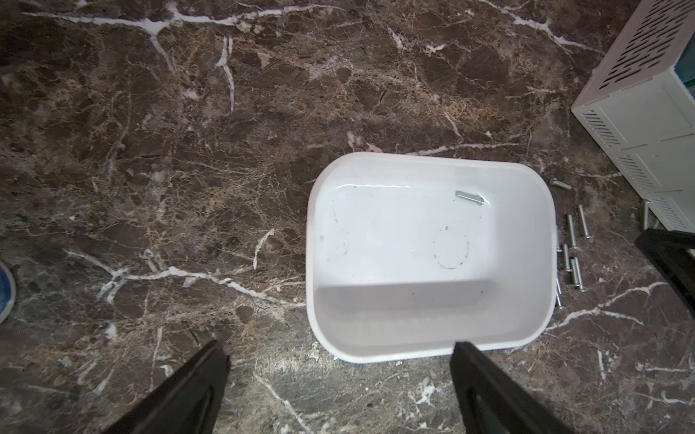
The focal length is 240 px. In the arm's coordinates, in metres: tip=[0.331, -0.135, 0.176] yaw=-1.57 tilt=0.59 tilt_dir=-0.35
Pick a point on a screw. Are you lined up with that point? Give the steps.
Screw: pixel (580, 208)
Spot straight below the gripper: (312, 296)
Gap right in the picture ≈ 0.369 m
Gap up in the picture ≈ 0.077 m
Picture right, in the arm's axes = (cos(yaw), sin(yaw)) = (cos(-1.57), sin(-1.57)) = (0.001, -1.000)
Picture up, in the arm's axes = (-sin(yaw), cos(yaw)) = (1.000, 0.001)
Move = gap right × picture right + gap up × picture up = 0.369 × (0.001, -1.000) + 0.077 × (1.000, 0.001) = (0.077, -0.369) m
Target = tip + move = (0.331, -0.135) + (0.077, -0.369) = (0.408, -0.504) m
Distance to move = √(0.077² + (-0.369)²) = 0.377 m
Lined up (within 0.02 m)? 0.377 ≥ 0.02, so no
